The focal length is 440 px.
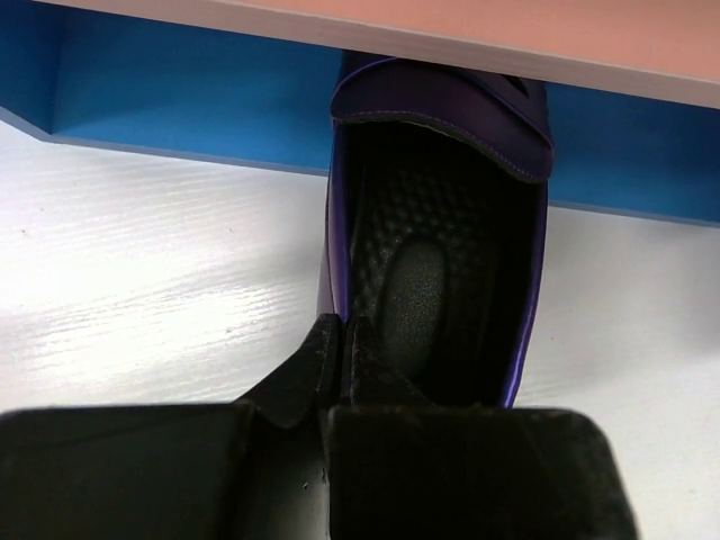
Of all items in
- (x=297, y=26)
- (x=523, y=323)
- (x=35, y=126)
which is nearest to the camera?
(x=297, y=26)

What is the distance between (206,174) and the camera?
22.9 centimetres

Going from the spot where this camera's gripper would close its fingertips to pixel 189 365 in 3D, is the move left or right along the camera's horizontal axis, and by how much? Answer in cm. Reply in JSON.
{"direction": "left", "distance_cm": 8.3}

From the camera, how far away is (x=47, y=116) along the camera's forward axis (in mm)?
207

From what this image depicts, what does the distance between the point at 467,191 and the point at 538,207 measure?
32 millimetres

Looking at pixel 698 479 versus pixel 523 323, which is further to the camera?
pixel 698 479

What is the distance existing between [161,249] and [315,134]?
0.099 metres

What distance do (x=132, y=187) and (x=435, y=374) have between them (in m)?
0.177

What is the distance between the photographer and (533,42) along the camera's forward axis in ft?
0.336

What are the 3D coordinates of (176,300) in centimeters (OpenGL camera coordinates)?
(-9.6, -1.3, -22.5)

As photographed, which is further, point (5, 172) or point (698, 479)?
point (698, 479)

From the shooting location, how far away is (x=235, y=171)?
231 mm

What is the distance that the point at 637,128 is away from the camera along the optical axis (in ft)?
0.801

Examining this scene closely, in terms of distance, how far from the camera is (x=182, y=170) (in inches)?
8.95

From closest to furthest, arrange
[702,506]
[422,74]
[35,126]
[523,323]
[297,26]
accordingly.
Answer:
[297,26] < [422,74] < [523,323] < [35,126] < [702,506]

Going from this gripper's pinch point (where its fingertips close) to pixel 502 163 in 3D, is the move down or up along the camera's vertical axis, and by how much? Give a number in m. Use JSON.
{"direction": "up", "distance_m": 0.054}

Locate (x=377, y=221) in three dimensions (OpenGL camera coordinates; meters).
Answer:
(0.006, 0.024, -0.190)

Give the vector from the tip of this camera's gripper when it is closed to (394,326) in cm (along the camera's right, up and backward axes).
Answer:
(1.9, -0.5, -3.7)

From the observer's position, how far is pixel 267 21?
0.329ft

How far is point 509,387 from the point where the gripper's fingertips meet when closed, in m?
0.068

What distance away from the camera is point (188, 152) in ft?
0.717

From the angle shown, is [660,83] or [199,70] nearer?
[660,83]

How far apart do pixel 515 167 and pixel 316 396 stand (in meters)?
0.110

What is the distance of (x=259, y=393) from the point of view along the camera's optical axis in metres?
0.083

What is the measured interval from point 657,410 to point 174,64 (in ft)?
1.061

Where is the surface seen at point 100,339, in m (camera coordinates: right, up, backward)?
(-0.133, -0.032, -0.220)
